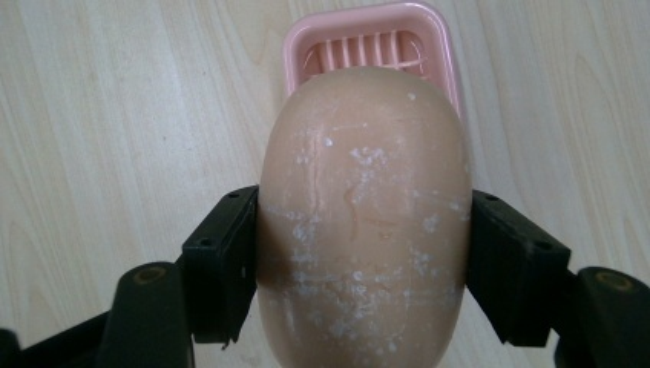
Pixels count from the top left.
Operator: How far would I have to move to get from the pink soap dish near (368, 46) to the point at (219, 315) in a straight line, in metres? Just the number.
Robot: 0.145
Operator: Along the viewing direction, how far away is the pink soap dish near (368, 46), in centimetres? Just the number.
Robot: 16.7
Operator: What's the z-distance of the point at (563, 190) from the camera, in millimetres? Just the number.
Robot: 194
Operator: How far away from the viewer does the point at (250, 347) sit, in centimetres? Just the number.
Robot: 19.9
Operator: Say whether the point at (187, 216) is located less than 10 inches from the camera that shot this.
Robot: Yes.
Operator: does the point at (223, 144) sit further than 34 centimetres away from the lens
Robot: No.
